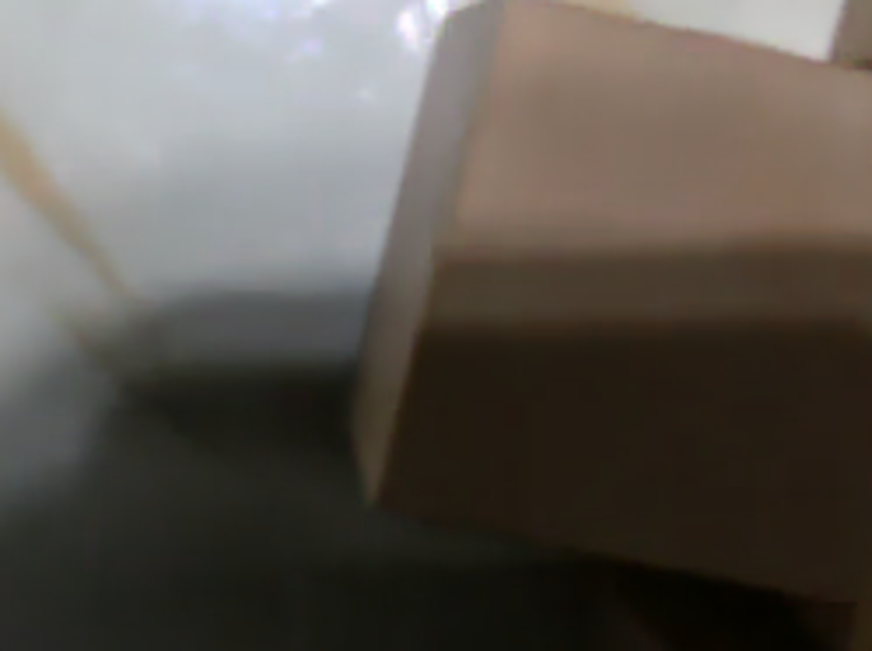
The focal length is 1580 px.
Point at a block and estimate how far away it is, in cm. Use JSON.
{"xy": [688, 229], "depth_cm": 17.2}
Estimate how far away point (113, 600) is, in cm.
24.3
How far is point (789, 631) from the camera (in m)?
0.199
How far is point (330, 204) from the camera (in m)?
0.230
